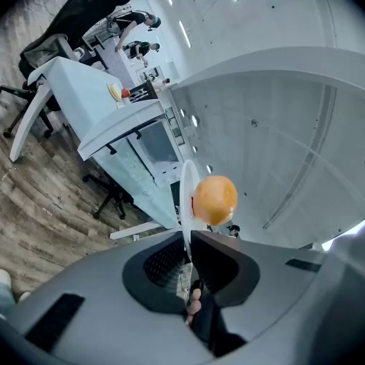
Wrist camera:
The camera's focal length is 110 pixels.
Depth estimate for the food @ (x=214, y=200), please. Measure in inches.
5.2in

Which is farther from the spot the photo was taken from, pixel (x=157, y=245) or pixel (x=127, y=134)?
Pixel (x=127, y=134)

distance camera pixel (x=120, y=175)
Measure in inches.
19.1in

Pixel (x=117, y=212) — depth? Measure in inches.
48.1in

